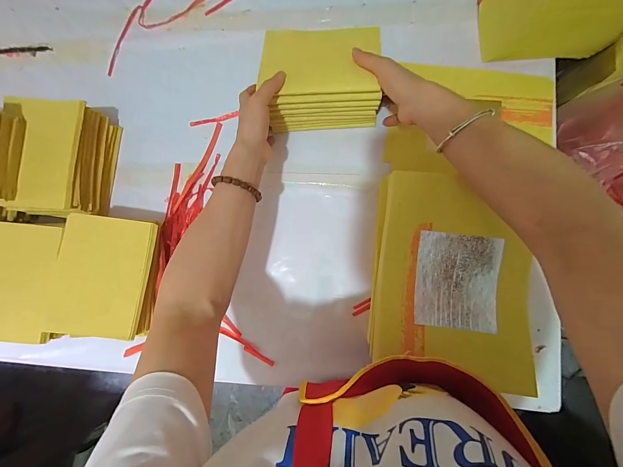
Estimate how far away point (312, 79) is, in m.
0.376
